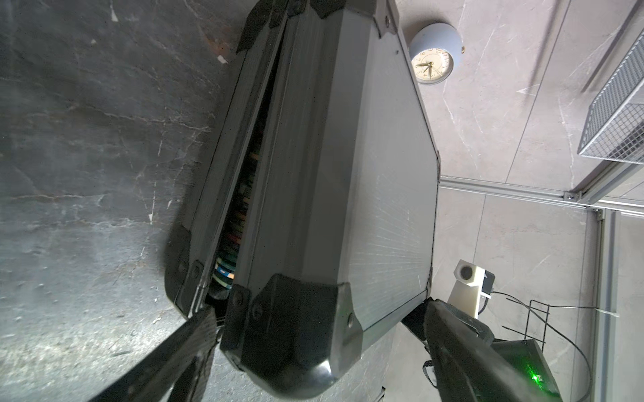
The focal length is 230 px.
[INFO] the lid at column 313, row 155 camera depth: 101 mm
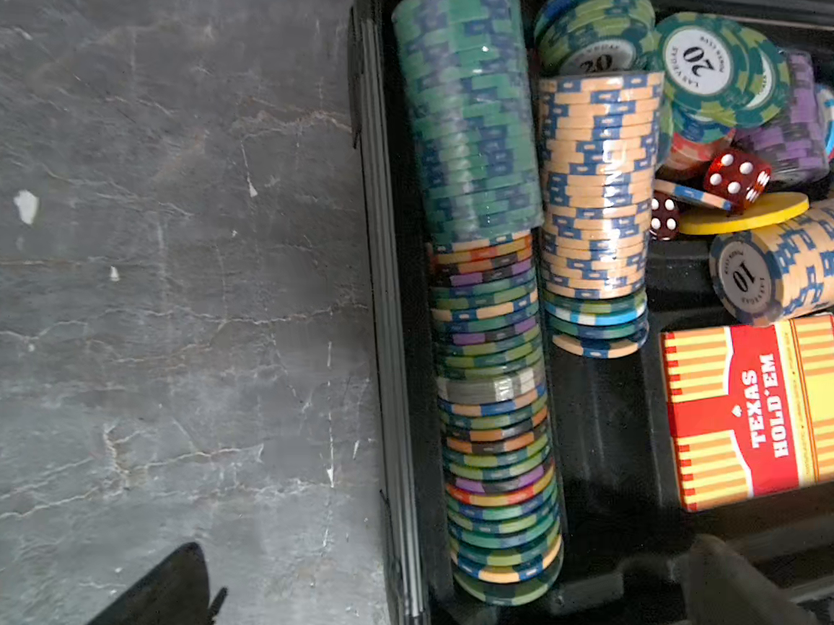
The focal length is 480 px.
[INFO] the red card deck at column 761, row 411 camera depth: 197 mm
